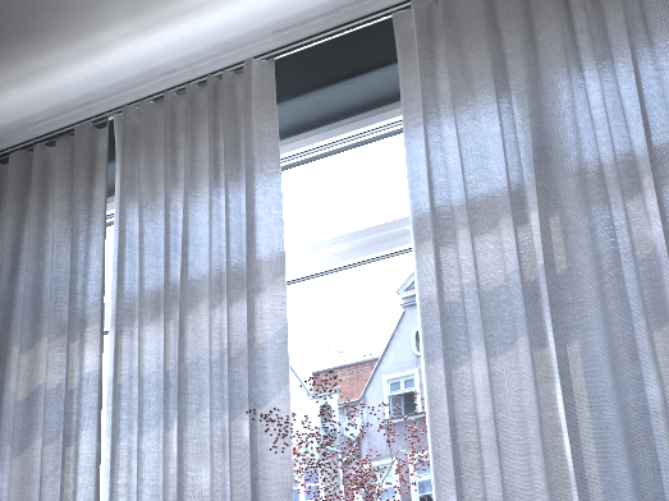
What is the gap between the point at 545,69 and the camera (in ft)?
10.5

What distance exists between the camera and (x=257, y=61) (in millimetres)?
3745

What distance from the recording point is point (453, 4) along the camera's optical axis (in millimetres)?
3429

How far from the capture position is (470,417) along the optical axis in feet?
9.62

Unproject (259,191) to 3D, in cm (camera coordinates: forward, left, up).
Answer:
(356, 23, 19)

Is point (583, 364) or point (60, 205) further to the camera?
point (60, 205)

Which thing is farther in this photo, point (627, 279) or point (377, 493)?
point (377, 493)

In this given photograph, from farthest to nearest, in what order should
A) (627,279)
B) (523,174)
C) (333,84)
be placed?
(333,84) > (523,174) > (627,279)

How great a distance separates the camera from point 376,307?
370 centimetres

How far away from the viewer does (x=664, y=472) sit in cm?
266

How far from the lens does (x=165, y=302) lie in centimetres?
358

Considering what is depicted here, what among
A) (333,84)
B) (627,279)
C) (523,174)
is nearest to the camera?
(627,279)

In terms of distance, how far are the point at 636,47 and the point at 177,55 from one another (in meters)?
1.76

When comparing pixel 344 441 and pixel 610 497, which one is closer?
pixel 610 497

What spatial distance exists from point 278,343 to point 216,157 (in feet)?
2.28

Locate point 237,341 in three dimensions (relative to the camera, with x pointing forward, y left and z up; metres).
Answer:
(3.39, 0.29, -0.27)

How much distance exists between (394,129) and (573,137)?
0.93 m

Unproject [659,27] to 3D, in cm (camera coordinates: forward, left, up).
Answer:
(307, -89, 61)

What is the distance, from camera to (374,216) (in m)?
3.82

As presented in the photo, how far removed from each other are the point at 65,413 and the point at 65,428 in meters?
0.05

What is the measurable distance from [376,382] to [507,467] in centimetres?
83

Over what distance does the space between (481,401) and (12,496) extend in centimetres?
162

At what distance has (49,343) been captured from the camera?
3.84 meters
